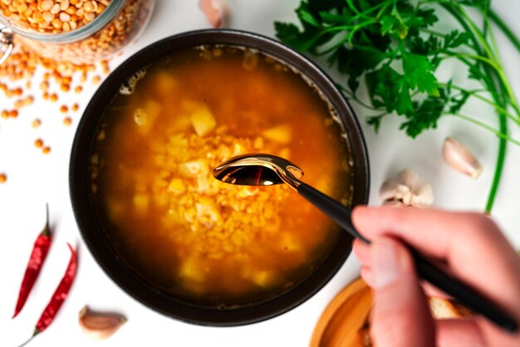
Depth reading at point 183,80 (cm)? A rough figure will do. Reply in plain English.
Answer: Approximately 49 centimeters.
How far from the camera would you say the metal spoon is (cm)? A rough figure will do. Reply in plain English.
Answer: It's 38 centimeters away.
How far is the metal spoon at 342,218 located from point 40,136 (cm)? A rough figure will do. Reply in plain English.
Answer: Roughly 23 centimeters in a straight line.
camera to the spoon bowl at 258,171 distance pls
(in cm) A rough figure will do. Reply in plain English.
Answer: Roughly 45 centimeters from the viewpoint.
